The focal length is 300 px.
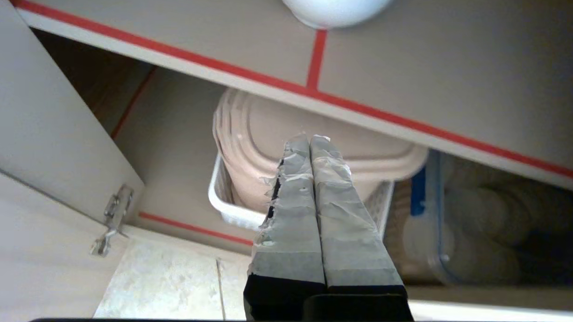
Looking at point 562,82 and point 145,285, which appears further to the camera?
point 145,285

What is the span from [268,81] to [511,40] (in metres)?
0.267

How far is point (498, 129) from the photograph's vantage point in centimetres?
27.4

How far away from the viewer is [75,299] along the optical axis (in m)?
0.438

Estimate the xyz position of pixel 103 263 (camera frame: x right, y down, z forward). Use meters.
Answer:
(-0.303, 0.170, 0.493)

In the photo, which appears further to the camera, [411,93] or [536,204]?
[536,204]

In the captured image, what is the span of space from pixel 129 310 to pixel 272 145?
0.486 metres

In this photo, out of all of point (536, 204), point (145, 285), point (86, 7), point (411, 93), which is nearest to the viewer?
point (86, 7)

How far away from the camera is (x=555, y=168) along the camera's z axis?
27.4 centimetres

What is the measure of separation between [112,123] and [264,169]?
1.534 feet

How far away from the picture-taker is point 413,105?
0.870 feet

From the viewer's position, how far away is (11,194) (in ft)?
0.839

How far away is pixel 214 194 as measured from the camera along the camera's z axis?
415 millimetres

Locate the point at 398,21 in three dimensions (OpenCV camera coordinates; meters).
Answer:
(0.109, -0.136, 0.296)

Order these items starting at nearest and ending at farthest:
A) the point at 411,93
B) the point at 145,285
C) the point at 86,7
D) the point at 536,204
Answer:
the point at 86,7, the point at 411,93, the point at 536,204, the point at 145,285

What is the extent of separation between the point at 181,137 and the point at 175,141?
1.4 cm

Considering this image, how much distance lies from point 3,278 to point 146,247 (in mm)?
350

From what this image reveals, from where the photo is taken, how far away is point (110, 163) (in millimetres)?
420

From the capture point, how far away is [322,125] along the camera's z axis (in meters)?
0.345

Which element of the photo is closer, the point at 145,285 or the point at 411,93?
the point at 411,93

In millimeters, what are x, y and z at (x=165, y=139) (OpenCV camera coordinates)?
(-261, -46, 645)

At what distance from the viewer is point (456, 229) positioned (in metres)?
0.468

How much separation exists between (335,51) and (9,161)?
0.290 m
